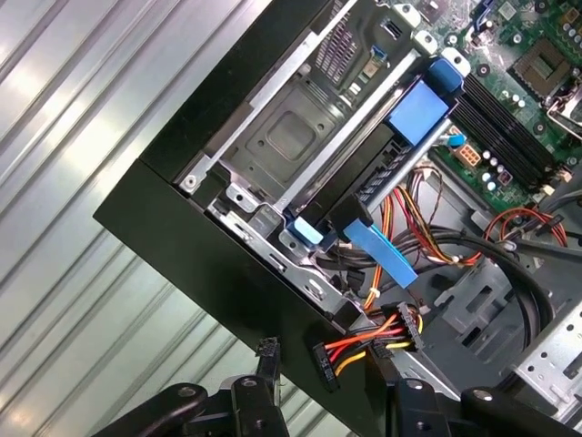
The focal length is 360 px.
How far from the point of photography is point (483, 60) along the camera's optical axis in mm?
322

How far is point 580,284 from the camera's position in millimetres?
241

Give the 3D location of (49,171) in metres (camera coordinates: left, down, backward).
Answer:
(0.227, -0.048, -0.334)

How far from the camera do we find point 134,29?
32.6 cm

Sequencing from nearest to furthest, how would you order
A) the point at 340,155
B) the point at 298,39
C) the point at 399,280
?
the point at 399,280
the point at 298,39
the point at 340,155

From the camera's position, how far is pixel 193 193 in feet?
0.563

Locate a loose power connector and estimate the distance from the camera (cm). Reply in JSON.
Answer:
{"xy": [325, 363], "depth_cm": 16.1}

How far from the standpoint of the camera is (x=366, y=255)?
0.282 m

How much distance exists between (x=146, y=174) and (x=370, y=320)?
130 mm

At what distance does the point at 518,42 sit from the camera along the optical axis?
1.050ft

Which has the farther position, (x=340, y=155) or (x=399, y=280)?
(x=340, y=155)

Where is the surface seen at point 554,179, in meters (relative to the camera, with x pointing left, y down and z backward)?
(-0.232, -0.038, -0.314)

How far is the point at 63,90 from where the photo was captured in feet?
1.077

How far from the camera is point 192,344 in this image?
1.160 feet

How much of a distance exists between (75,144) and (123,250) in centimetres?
10.9

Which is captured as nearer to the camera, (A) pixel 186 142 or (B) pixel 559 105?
(A) pixel 186 142

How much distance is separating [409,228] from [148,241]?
0.708 ft

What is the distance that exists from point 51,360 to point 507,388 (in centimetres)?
39.2
